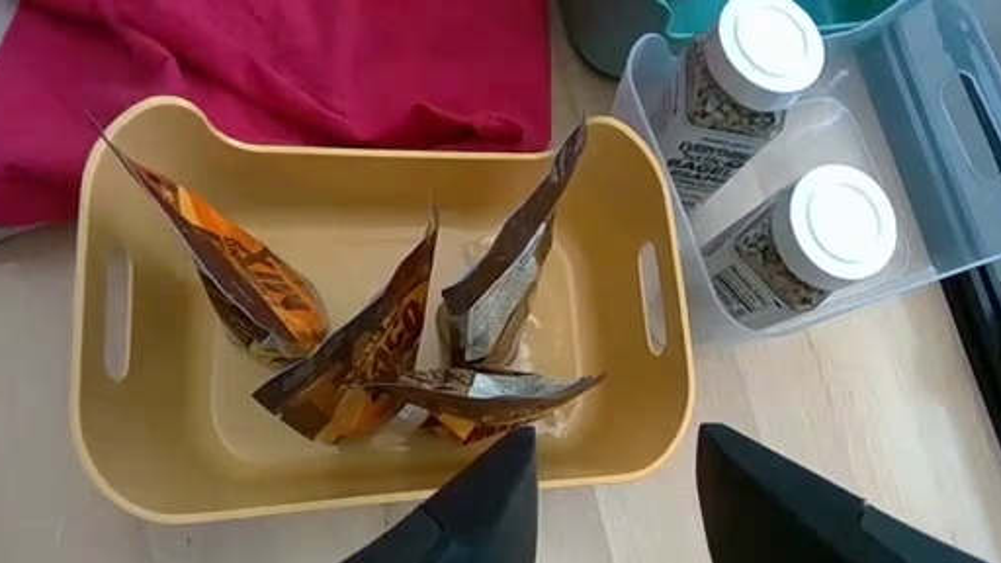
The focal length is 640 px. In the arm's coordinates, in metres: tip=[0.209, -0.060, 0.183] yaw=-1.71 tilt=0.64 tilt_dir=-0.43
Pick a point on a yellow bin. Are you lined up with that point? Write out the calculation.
Yellow bin: at (192, 458)
Spot straight below the gripper: (484, 496)
Offset right in the picture ≈ -0.120 m
Offset up in the picture ≈ 0.012 m
Picture right, in the arm's axes = (cos(yaw), sin(yaw)) = (cos(-1.71), sin(-1.71)) = (-0.139, -0.990)
Picture up, in the arm's axes = (-sin(yaw), cos(yaw)) = (0.990, -0.139)
Move = offset right · picture right + offset up · picture up = -0.120 · (-0.139, -0.990) + 0.012 · (0.990, -0.139) = (0.029, 0.117) m
New position = tip + move = (0.209, -0.060) + (0.029, 0.117) = (0.238, 0.057) m
Distance to move = √(0.029² + 0.117²) = 0.121 m
Lined up (within 0.02 m)? 0.121 ≥ 0.02, so no
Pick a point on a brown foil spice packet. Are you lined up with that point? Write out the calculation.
Brown foil spice packet: at (319, 397)
Spot straight below the gripper: (484, 496)
Offset right in the picture ≈ -0.061 m
Offset up in the picture ≈ 0.023 m
Picture right, in the arm's axes = (cos(yaw), sin(yaw)) = (cos(-1.71), sin(-1.71)) = (-0.139, -0.990)
Picture up, in the arm's axes = (-sin(yaw), cos(yaw)) = (0.990, -0.139)
Move = offset right · picture right + offset up · picture up = -0.061 · (-0.139, -0.990) + 0.023 · (0.990, -0.139) = (0.031, 0.057) m
New position = tip + move = (0.209, -0.060) + (0.031, 0.057) = (0.240, -0.003) m
Distance to move = √(0.031² + 0.057²) = 0.065 m
Lined up (within 0.02 m)? 0.065 ≥ 0.02, so no
